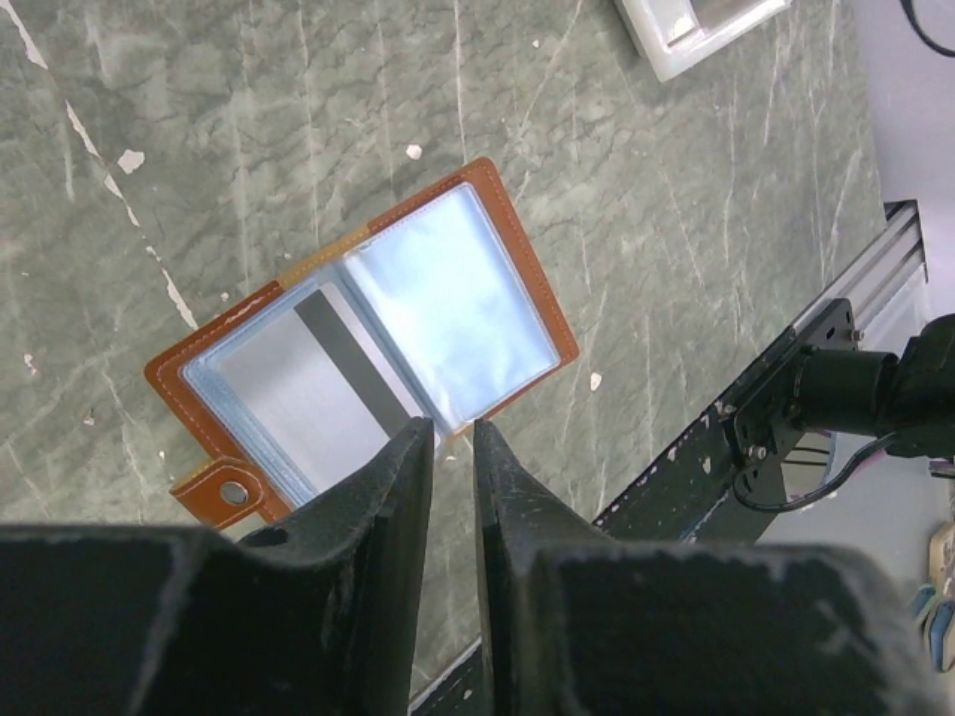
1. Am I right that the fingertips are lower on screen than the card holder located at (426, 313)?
Yes.
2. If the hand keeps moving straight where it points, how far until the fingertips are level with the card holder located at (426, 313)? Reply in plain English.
Projected onto the approach axis, the distance from the fingertips to the card holder located at (426, 313) comes to 9.1 cm.
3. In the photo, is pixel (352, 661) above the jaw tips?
No.
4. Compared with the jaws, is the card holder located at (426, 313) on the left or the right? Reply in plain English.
With the gripper as reference, the card holder located at (426, 313) sits to the left.
